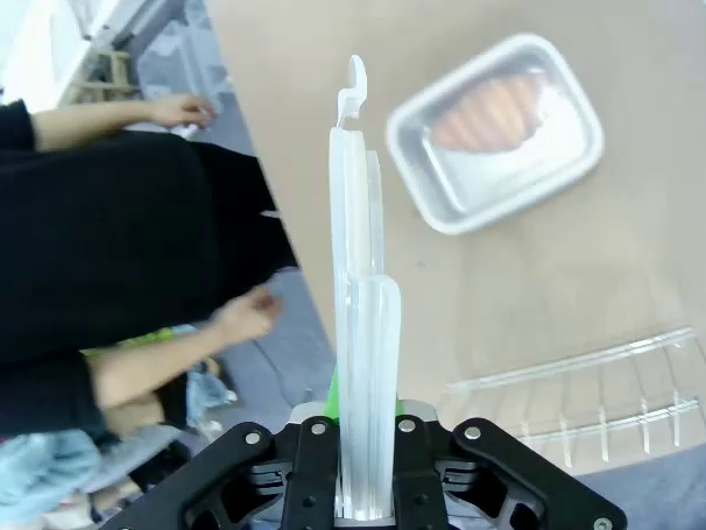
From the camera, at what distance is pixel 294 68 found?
513mm

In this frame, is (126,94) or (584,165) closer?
(584,165)

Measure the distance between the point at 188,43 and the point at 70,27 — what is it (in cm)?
96.2

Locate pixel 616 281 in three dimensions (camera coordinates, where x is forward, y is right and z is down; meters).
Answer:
(0.375, 0.271, 0.017)

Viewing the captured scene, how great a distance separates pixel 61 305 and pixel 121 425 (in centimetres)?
142.6

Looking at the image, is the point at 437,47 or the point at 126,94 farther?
the point at 126,94

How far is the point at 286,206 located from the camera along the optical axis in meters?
0.56

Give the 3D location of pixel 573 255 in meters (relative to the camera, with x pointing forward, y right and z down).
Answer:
(0.395, 0.227, -0.009)

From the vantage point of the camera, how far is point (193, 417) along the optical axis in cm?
190.9

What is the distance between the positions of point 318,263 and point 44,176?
40.8cm

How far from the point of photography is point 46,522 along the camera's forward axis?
5.623 ft

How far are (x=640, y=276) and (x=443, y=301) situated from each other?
8.86 inches

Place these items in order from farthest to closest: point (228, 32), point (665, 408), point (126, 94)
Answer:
1. point (126, 94)
2. point (228, 32)
3. point (665, 408)

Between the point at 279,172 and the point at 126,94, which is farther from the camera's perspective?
the point at 126,94

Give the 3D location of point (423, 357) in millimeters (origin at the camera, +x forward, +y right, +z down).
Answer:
(510, 87, 114)

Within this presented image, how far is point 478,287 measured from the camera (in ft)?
1.50

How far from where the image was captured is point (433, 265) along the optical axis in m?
0.48

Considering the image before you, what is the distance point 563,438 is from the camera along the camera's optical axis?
0.43 m

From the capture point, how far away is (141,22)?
1843 mm

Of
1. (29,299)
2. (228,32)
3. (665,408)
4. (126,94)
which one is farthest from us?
(126,94)

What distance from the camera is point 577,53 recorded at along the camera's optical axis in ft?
1.13

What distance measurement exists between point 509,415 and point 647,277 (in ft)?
0.75

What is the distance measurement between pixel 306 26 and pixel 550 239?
39.8 centimetres
